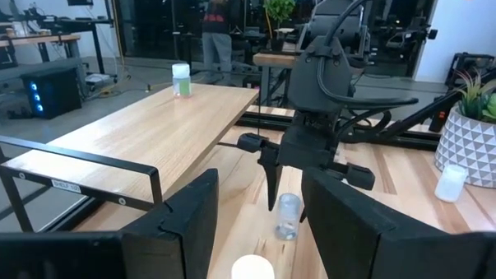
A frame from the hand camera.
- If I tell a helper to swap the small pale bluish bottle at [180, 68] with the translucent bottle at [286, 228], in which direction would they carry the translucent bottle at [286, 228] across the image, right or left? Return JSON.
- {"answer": "left"}
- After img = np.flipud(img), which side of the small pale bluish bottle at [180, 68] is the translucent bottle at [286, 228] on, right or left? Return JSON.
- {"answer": "right"}
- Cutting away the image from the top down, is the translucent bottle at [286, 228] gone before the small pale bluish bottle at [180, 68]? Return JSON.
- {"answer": "no"}
